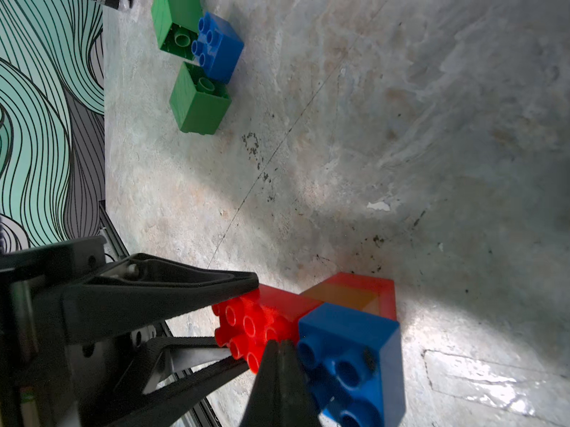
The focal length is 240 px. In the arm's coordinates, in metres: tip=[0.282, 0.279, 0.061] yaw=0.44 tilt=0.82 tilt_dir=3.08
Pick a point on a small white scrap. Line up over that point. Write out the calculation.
Small white scrap: at (380, 206)
Going straight down, the gripper lands at: (351, 299)
Error right in the image: about 0.013 m
Error up in the image: about 0.051 m
Image right, in the arm's axes = (cos(yaw), sin(yaw)) = (cos(0.44), sin(0.44)) = (0.905, 0.426)
Image up, in the arm's axes = (-sin(yaw), cos(yaw)) = (-0.426, 0.905)
Move = error right * image right + error up * image up = 0.013 * (0.905, 0.426) + 0.051 * (-0.426, 0.905) = (-0.010, 0.052) m
Goal = tip + move = (0.282, 0.279) + (-0.010, 0.052) = (0.272, 0.331) m
Length of the move = sqrt((-0.010)^2 + 0.052^2) = 0.053 m
Lined up to begin with (within 0.02 m)? 0.053 >= 0.02, so no
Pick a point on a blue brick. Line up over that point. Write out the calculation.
Blue brick: at (218, 45)
Going straight down, the gripper lands at: (351, 299)
Error right in the image: about -0.098 m
Error up in the image: about 0.155 m
Image right, in the arm's axes = (cos(yaw), sin(yaw)) = (cos(0.44), sin(0.44)) = (0.905, 0.426)
Image up, in the arm's axes = (-sin(yaw), cos(yaw)) = (-0.426, 0.905)
Move = error right * image right + error up * image up = -0.098 * (0.905, 0.426) + 0.155 * (-0.426, 0.905) = (-0.155, 0.099) m
Goal = tip + move = (0.282, 0.279) + (-0.155, 0.099) = (0.127, 0.378) m
Length of the move = sqrt((-0.155)^2 + 0.099^2) = 0.184 m
Lined up to begin with (within 0.02 m)? 0.184 >= 0.02, so no
